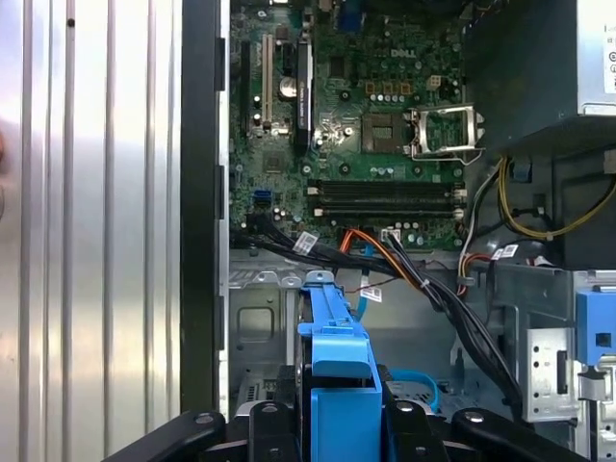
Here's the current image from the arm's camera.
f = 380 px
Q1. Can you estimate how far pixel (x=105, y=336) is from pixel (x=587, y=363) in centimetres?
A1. ~40 centimetres.

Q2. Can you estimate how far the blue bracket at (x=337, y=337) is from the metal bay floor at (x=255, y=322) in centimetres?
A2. ~27 centimetres.

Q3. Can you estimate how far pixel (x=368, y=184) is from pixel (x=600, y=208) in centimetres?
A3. ~21 centimetres.

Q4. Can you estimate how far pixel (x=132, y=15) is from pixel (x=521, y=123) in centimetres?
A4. ~39 centimetres.

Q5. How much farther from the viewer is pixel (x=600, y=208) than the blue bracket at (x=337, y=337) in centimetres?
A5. ~22 centimetres.

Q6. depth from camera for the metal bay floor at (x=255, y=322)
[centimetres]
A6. ~39 centimetres.

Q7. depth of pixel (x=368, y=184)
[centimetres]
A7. ~38 centimetres.

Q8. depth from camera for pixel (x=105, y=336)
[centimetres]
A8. ~38 centimetres.

